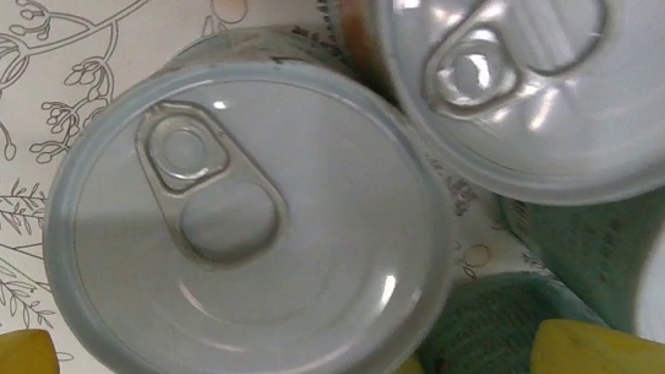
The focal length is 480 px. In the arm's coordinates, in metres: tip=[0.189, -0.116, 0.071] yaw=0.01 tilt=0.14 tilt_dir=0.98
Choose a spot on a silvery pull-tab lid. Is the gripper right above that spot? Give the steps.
Silvery pull-tab lid: at (243, 247)
Where the gripper would land: (293, 346)
Gap right in the image: about -0.009 m
Gap up in the image: about 0.023 m
Image right, in the arm's axes = (cos(yaw), sin(yaw)) = (cos(0.01), sin(0.01)) = (1.000, 0.010)
Image up, in the arm's axes = (-sin(yaw), cos(yaw)) = (-0.010, 1.000)
Move = gap right * image right + gap up * image up = -0.009 * (1.000, 0.010) + 0.023 * (-0.010, 1.000) = (-0.009, 0.023) m
New position = tip + move = (0.189, -0.116) + (-0.009, 0.023) = (0.180, -0.093) m
Distance to move = sqrt((-0.009)^2 + 0.023^2) = 0.025 m
Lined up (within 0.02 m)? 0.025 >= 0.02, so no
